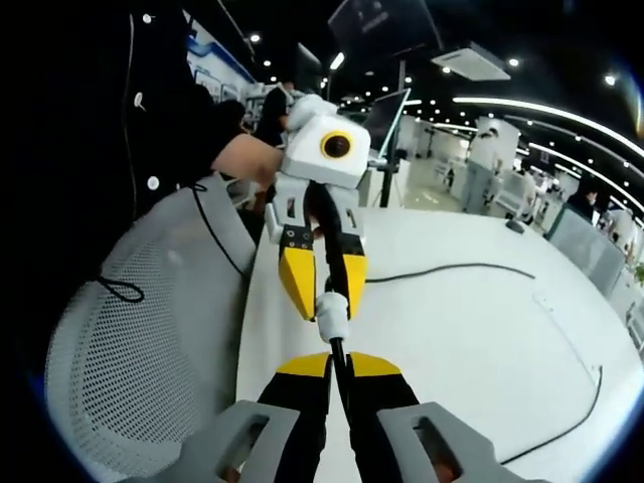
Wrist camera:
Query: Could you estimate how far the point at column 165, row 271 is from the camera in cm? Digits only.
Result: 18.5
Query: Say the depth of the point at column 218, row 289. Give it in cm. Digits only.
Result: 26.9
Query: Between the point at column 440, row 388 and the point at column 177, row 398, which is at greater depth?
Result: point at column 440, row 388
